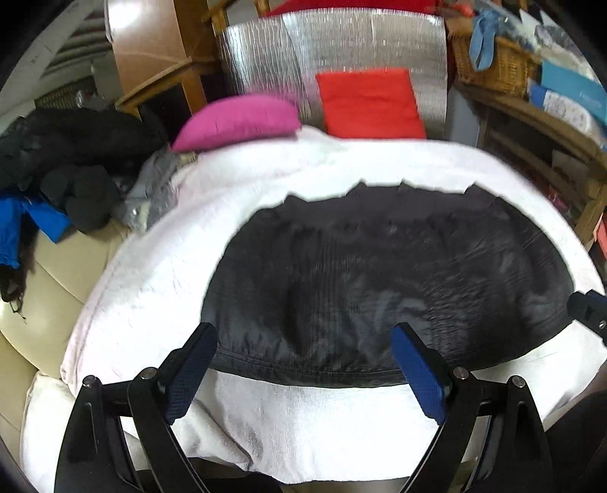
Work out how far the spot at (412, 430) is from the camera's viewpoint. Use inches. No need to be exact. Leave out the unit.
=> 7
Work out how far the spot at (335, 405) is from the camera's viewpoint. Use inches. No need to be exact. Leave out the unit.
=> 8
Work out how far the spot at (157, 98) is from the camera's viewpoint. Use inches. No need to be exact. Leave out the unit.
=> 26
Work out how far the spot at (365, 250) is from the camera's viewpoint. Use inches. No need to be exact. Leave out the unit.
=> 10
Work out how far the spot at (139, 336) is from the camera's viewpoint. Use inches. No need to be exact. Leave out the unit.
=> 12
Work out how far the spot at (425, 315) is from the camera's viewpoint. Use inches. No need to be exact. Leave out the unit.
=> 7
Tell me the distance from the viewpoint to the spot at (149, 160). Use inches. No need to be exact. Leave out the unit.
=> 22
distance from the spot at (139, 336) to the spot at (365, 250) (inches)? No need to be exact. Leave out the unit.
=> 15
